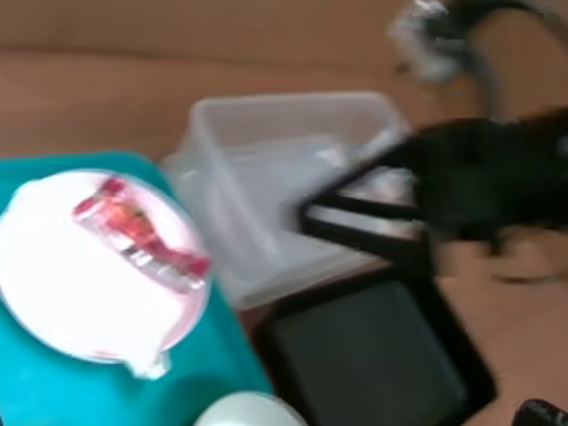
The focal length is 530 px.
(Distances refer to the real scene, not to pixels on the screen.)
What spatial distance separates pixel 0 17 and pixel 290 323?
42.3 centimetres

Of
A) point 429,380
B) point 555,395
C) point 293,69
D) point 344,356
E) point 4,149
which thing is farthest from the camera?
point 293,69

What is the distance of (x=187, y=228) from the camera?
1.718 feet

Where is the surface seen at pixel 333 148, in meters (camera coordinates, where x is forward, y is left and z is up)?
(0.756, -0.068, 0.090)

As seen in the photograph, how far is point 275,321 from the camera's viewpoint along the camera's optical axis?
0.542 m

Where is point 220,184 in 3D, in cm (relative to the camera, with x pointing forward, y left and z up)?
(49.1, 6.0, 2.6)

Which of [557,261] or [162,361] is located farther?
[557,261]

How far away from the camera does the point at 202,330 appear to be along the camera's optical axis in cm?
49.2

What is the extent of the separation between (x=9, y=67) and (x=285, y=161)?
33.3 cm

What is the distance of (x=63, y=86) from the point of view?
0.564 metres

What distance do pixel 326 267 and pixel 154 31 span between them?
347 mm

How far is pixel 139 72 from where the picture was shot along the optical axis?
0.643 metres

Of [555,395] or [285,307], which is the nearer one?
[285,307]

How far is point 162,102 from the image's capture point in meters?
0.635

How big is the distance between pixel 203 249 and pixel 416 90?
0.665 metres

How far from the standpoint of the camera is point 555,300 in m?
0.887

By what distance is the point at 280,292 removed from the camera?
56.2cm

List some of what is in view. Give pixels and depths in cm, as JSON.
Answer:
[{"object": "black tray", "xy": [378, 367], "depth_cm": 58.6}, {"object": "tub", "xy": [280, 181], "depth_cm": 66.1}]
